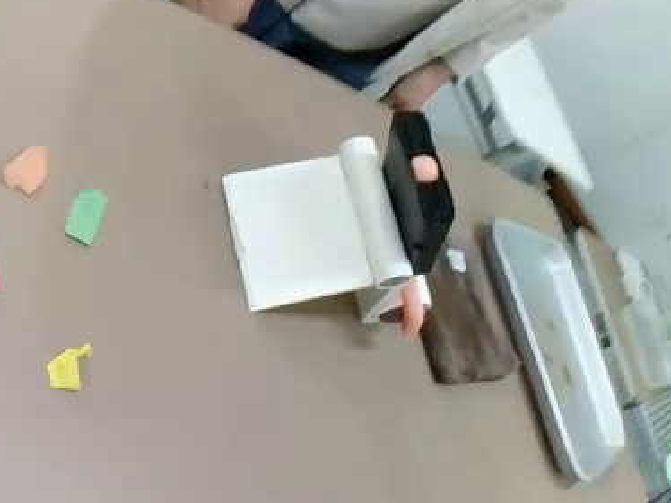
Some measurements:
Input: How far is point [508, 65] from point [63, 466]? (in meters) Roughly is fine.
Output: Around 1.39 meters, point to point.
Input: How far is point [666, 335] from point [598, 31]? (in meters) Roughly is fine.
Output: Around 1.55 meters, point to point.
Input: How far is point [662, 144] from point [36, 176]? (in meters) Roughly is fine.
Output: Around 3.80 meters, point to point.
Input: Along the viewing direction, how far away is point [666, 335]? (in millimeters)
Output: It's 2277 millimeters away.
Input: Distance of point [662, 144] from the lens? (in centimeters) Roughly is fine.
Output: About 347 centimeters.
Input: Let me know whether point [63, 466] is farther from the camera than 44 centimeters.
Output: No
